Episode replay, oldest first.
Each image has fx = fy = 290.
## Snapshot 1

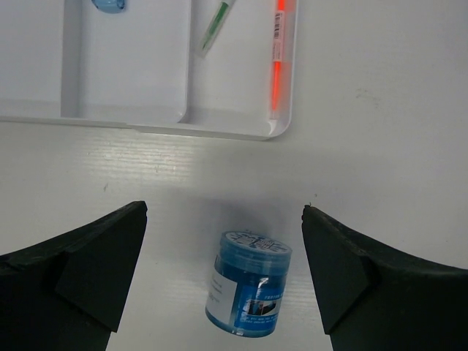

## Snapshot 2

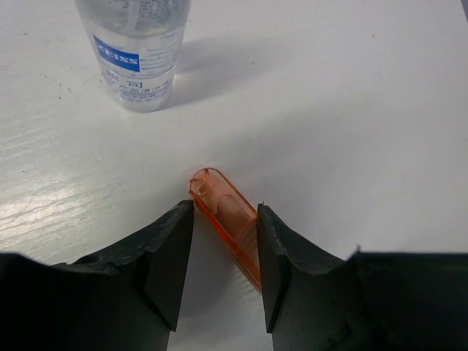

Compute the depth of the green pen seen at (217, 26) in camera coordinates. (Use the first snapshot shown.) 27.1 cm
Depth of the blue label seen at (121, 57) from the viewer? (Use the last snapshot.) 8.6 cm
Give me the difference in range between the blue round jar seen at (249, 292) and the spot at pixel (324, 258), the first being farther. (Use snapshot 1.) 11.5 cm
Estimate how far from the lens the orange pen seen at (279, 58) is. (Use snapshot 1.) 27.3 cm
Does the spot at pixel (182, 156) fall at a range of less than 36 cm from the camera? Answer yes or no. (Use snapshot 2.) yes
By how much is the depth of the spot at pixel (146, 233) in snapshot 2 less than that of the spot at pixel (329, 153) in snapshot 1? 19.2 cm
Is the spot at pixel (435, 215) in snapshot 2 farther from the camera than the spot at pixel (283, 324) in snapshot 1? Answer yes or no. no
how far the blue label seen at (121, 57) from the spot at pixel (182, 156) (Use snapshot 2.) 7.0 cm
